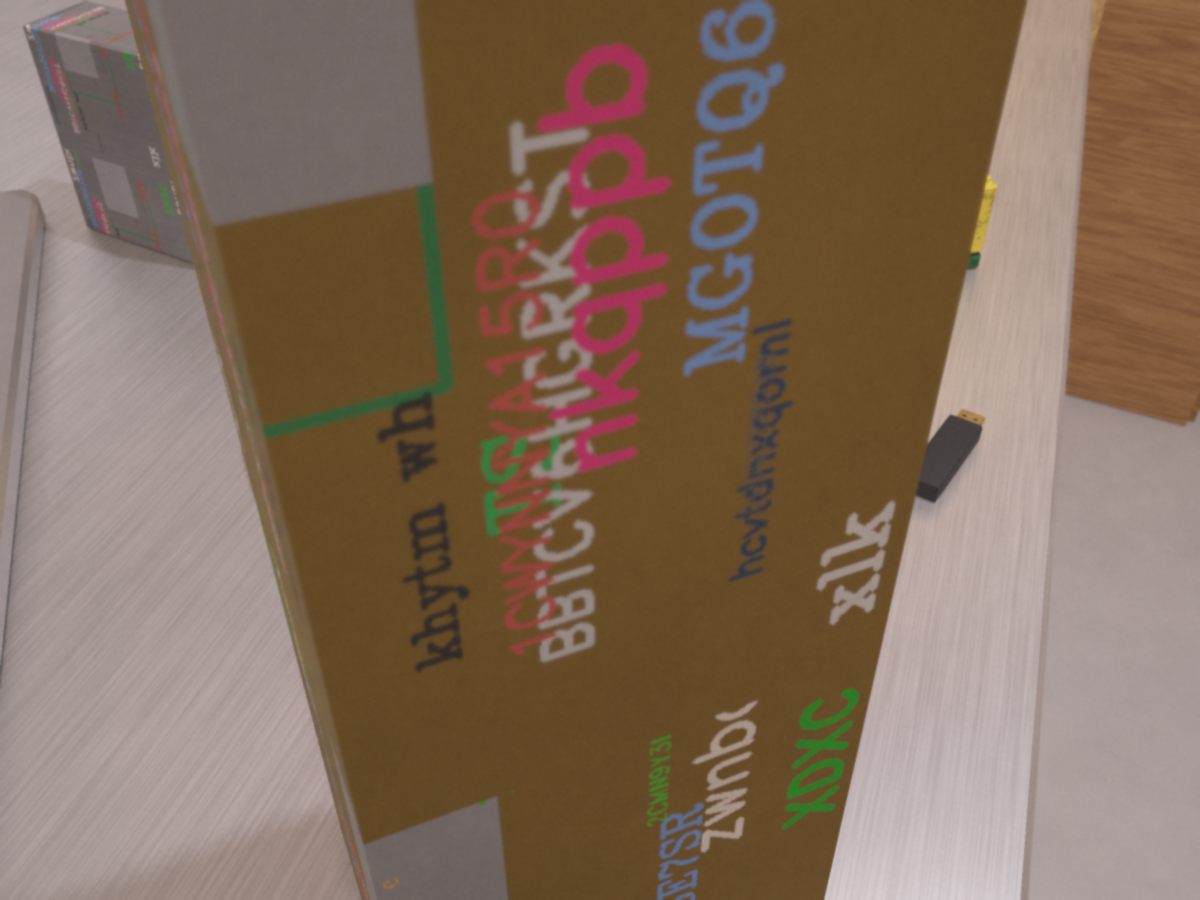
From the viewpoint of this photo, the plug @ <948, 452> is 13.9 inches away.
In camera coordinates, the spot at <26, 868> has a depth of 10.1 inches.
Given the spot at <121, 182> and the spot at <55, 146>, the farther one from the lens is the spot at <55, 146>.
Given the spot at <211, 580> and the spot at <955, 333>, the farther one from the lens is the spot at <955, 333>.
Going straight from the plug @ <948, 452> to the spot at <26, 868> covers 10.4 inches.
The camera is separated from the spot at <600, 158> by 3.8 inches.
